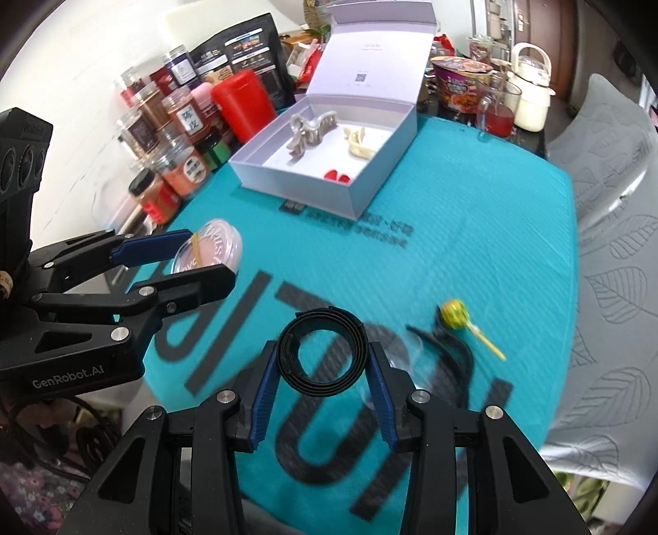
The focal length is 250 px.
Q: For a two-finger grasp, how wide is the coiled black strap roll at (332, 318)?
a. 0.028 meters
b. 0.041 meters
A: b
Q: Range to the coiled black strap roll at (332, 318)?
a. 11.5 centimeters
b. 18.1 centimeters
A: a
